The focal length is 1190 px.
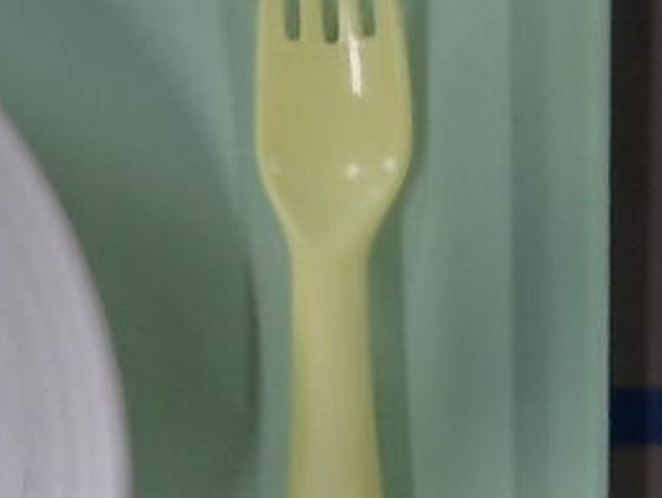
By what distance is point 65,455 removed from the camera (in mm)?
200

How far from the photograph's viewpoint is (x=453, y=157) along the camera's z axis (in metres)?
0.204

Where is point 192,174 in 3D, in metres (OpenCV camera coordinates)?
(-0.024, -0.013, 0.211)

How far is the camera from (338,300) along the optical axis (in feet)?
0.669

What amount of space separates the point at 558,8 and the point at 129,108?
76mm

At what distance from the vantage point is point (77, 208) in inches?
8.40

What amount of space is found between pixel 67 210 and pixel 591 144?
0.302 ft

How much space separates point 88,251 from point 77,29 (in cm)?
3.9

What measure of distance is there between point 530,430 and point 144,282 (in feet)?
0.240

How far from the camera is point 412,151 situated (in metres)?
0.205

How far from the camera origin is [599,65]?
7.79 inches

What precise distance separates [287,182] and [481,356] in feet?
0.147

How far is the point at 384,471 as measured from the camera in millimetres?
209

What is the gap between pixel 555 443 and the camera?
20.3 cm

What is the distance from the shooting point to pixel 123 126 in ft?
0.695

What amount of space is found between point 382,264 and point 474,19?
1.73 inches

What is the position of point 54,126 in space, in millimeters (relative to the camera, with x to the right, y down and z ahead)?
(-49, -22, 213)

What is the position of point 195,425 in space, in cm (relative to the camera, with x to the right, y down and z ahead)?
(-2.5, 3.2, 21.3)
